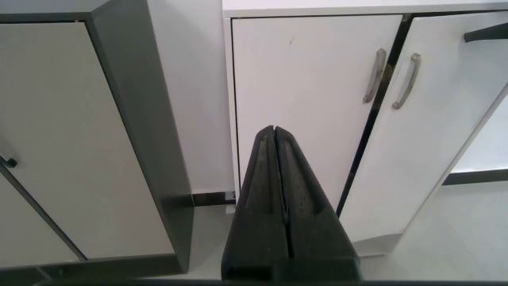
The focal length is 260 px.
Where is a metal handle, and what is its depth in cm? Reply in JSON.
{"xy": [376, 76], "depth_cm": 43.2}
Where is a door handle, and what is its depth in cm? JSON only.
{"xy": [487, 32], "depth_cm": 37.6}
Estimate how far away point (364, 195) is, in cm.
62.8
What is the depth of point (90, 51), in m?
0.341
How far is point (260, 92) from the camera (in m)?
0.440
